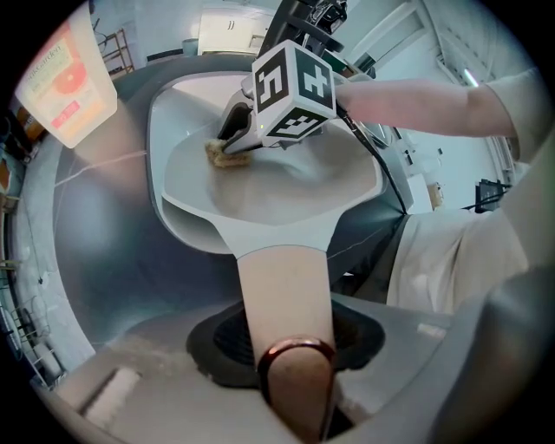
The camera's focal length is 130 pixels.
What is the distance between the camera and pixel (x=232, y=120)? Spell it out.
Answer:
sixteen centimetres
